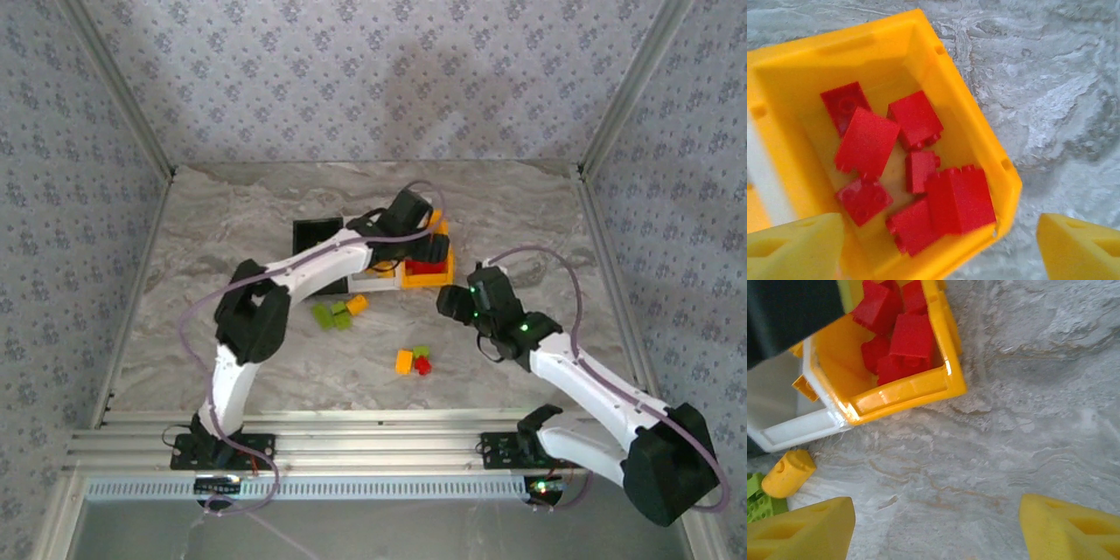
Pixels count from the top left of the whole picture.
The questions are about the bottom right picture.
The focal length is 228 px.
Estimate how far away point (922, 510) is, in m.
0.210
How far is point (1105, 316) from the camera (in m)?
0.193
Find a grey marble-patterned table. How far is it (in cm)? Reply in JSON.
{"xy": [1026, 426], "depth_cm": 19.5}
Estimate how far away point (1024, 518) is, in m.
0.090
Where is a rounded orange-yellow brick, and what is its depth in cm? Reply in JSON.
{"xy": [788, 472], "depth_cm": 24.7}
